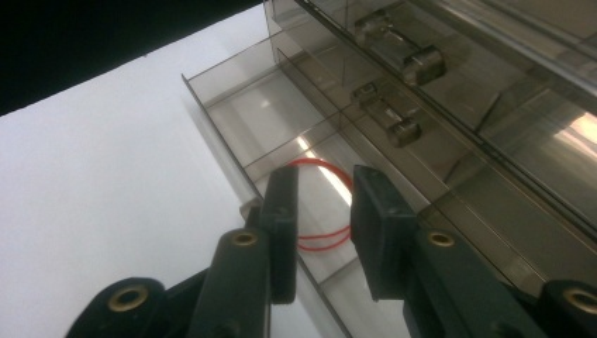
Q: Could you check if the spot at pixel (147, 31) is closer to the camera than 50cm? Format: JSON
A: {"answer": true}
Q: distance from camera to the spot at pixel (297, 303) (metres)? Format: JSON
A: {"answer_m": 0.148}
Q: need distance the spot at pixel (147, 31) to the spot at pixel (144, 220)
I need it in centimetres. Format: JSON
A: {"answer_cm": 17.3}
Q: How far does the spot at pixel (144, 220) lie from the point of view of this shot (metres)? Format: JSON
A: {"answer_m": 0.178}
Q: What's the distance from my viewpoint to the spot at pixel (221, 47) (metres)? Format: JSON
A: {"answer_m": 0.251}
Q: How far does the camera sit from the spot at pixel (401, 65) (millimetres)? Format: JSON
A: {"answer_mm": 101}
